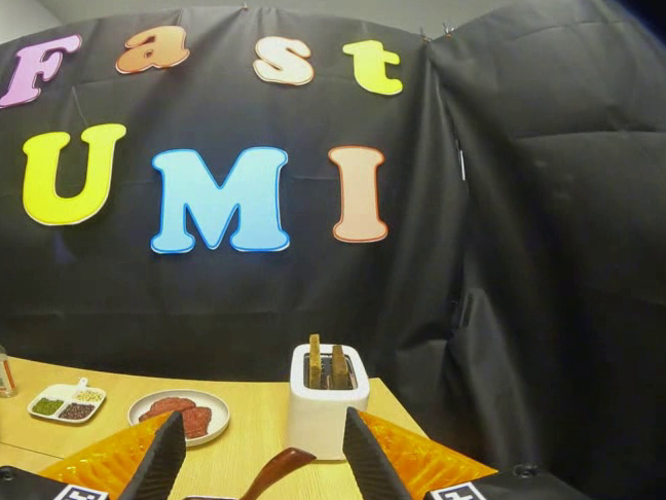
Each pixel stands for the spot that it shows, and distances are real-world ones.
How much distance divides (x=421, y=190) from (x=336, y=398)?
787mm

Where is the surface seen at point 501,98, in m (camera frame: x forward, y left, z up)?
(0.796, -0.534, 0.518)

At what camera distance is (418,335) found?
0.966 metres

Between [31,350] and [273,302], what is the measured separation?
766mm

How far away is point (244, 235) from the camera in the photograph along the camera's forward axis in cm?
84.2

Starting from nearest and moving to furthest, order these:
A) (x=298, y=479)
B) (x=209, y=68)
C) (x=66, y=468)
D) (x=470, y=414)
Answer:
(x=66, y=468) < (x=298, y=479) < (x=470, y=414) < (x=209, y=68)

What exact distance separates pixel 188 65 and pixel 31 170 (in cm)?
59.2

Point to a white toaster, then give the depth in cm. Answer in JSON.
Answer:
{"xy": [328, 400], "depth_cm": 41.2}

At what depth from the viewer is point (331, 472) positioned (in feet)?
1.311

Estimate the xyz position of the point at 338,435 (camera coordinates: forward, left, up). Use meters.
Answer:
(0.421, -0.023, -0.310)

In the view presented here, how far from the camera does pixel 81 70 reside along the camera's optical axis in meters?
0.666

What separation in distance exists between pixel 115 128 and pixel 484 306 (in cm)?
116.6

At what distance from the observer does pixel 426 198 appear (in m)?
1.001

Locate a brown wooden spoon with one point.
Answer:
[261,483]

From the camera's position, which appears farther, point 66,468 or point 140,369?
point 140,369

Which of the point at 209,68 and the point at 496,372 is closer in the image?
the point at 496,372

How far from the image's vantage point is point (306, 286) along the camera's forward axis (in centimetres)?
90.1

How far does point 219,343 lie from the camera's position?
0.824 m

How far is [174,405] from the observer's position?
0.521 m
